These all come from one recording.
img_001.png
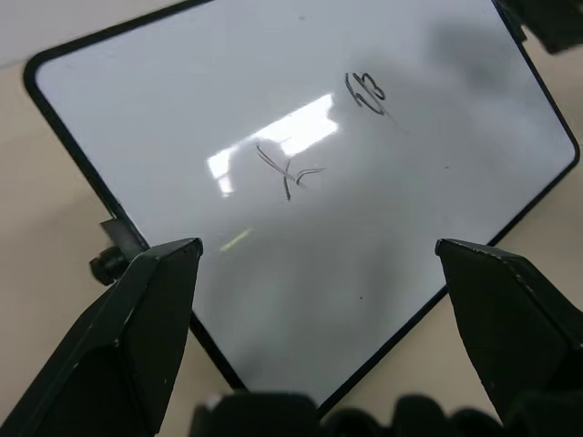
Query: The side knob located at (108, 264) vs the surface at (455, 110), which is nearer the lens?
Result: The side knob located at (108, 264)
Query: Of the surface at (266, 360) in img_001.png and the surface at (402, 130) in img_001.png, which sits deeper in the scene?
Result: The surface at (402, 130) in img_001.png
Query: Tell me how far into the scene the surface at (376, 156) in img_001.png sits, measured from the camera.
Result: 19.2 centimeters
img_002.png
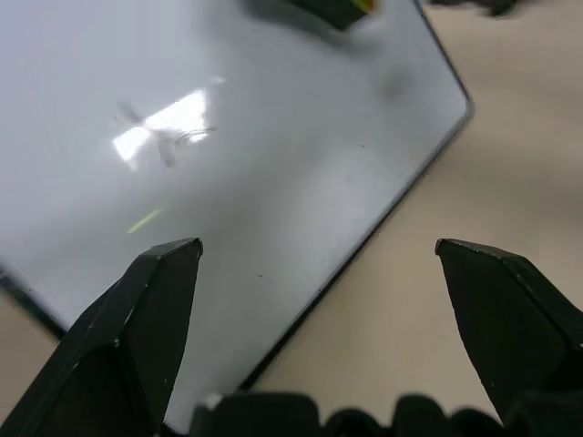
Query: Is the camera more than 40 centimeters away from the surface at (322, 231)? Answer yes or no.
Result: No
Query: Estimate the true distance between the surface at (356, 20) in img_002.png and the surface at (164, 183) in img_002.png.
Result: 13.6 centimeters
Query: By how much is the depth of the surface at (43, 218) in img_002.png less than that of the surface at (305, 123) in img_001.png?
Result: 5.3 centimeters
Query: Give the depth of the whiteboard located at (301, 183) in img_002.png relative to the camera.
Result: 18.9 centimeters
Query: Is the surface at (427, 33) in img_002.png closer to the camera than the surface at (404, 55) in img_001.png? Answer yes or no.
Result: No
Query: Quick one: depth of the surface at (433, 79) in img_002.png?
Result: 26.0 centimeters
